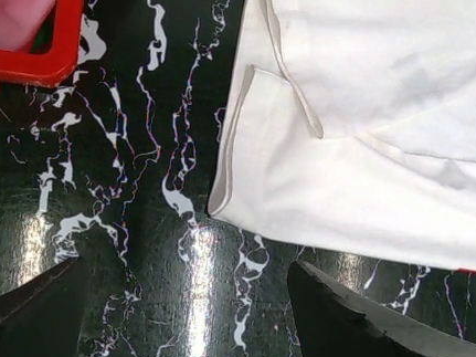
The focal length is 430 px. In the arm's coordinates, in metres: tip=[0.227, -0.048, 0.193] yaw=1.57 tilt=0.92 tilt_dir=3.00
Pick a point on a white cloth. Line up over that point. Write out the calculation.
White cloth: at (384, 128)
Spot straight below the gripper: (146, 249)
Offset right in the picture ≈ 0.200 m
Offset up in the picture ≈ 0.104 m
Picture right, in the arm's axes = (cos(yaw), sin(yaw)) = (cos(1.57), sin(1.57)) = (0.001, 1.000)
Picture up, in the arm's axes = (-sin(yaw), cos(yaw)) = (-1.000, 0.001)
Move = offset right × picture right + offset up × picture up = 0.200 × (0.001, 1.000) + 0.104 × (-1.000, 0.001) = (-0.104, 0.200) m
New position = tip + move = (0.227, -0.048) + (-0.104, 0.200) = (0.123, 0.152) m
Distance to move = √((-0.104)² + 0.200²) = 0.225 m
Lined up before the move (within 0.02 m)? 0.225 ≥ 0.02, so no
